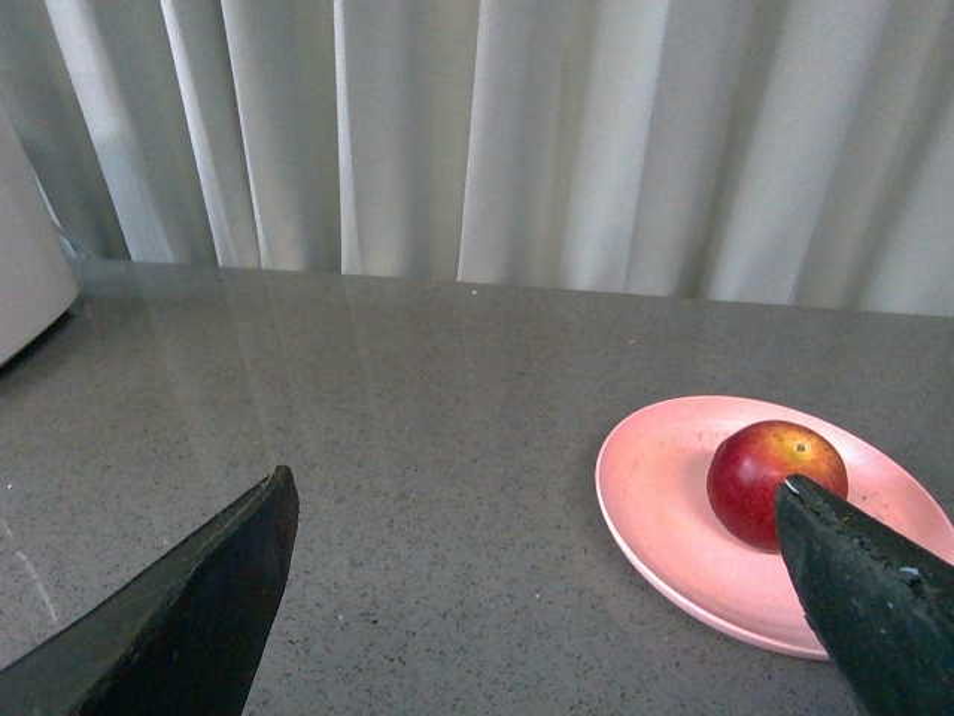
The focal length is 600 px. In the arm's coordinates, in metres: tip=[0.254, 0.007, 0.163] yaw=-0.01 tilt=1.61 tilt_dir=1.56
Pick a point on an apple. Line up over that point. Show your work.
Apple: at (753, 461)
Spot straight below the gripper: below the image
Offset right in the image ≈ 0.164 m
Offset up in the image ≈ 0.211 m
Image right, in the arm's axes = (cos(yaw), sin(yaw)) = (cos(-0.01), sin(-0.01)) = (1.000, -0.010)
Image up, in the arm's axes = (-sin(yaw), cos(yaw)) = (0.010, 1.000)
Move = offset right * image right + offset up * image up = 0.164 * (1.000, -0.010) + 0.211 * (0.010, 1.000) = (0.166, 0.209) m
Target = tip + move = (0.254, 0.007) + (0.166, 0.209) = (0.420, 0.216) m
Distance to move = sqrt(0.166^2 + 0.209^2) = 0.267 m
Lined up already (within 0.02 m)? 0.267 >= 0.02, so no
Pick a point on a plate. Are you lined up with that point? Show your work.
Plate: at (653, 458)
Spot straight below the gripper: below the image
Offset right in the image ≈ 0.132 m
Offset up in the image ≈ 0.289 m
Image right, in the arm's axes = (cos(yaw), sin(yaw)) = (cos(-0.01), sin(-0.01)) = (1.000, -0.010)
Image up, in the arm's axes = (-sin(yaw), cos(yaw)) = (0.010, 1.000)
Move = offset right * image right + offset up * image up = 0.132 * (1.000, -0.010) + 0.289 * (0.010, 1.000) = (0.135, 0.288) m
Target = tip + move = (0.254, 0.007) + (0.135, 0.288) = (0.389, 0.295) m
Distance to move = sqrt(0.135^2 + 0.288^2) = 0.318 m
Lined up (within 0.02 m)? 0.318 >= 0.02, so no
